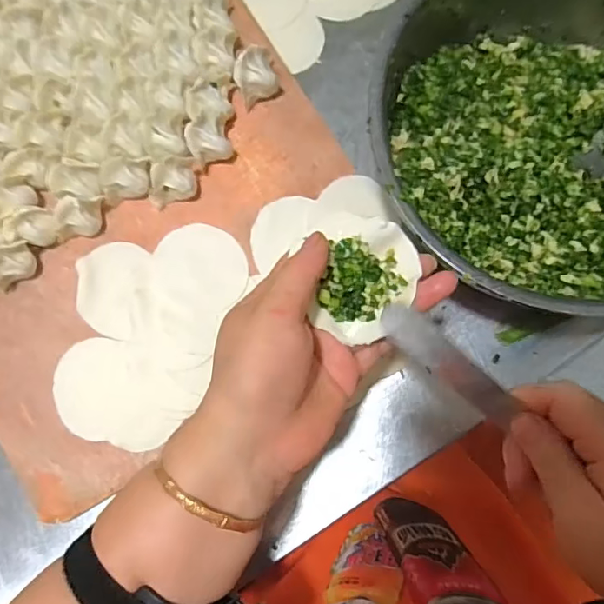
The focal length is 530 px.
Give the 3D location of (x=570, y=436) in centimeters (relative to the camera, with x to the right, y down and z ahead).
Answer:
(13.2, 6.7, 24.8)

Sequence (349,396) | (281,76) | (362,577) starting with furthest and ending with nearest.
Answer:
(281,76) > (362,577) > (349,396)

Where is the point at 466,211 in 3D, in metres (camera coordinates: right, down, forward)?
(0.126, -0.065, 0.410)

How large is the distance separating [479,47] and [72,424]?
1.466ft

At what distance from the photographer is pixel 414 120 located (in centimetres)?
43.8

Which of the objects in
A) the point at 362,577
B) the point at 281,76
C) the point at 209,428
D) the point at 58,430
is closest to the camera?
the point at 209,428

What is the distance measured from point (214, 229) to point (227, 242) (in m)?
0.016

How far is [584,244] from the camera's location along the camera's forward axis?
398 mm

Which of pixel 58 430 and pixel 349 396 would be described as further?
pixel 58 430

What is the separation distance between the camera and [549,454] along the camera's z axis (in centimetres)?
25.3

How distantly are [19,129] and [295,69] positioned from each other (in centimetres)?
23.2

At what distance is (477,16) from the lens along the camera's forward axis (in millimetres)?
459

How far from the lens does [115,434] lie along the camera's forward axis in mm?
401

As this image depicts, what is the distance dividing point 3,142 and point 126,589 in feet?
1.233

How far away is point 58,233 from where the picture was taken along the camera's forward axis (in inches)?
17.01

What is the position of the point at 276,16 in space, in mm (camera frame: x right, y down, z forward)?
(-21, -247, 506)

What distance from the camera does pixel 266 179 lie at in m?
0.457

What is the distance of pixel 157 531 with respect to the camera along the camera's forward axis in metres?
0.240

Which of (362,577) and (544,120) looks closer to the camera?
(362,577)

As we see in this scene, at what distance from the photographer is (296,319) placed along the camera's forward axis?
25.9 centimetres

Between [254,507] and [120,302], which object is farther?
[120,302]

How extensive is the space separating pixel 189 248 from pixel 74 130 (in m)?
0.124

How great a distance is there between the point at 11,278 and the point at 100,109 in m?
0.154
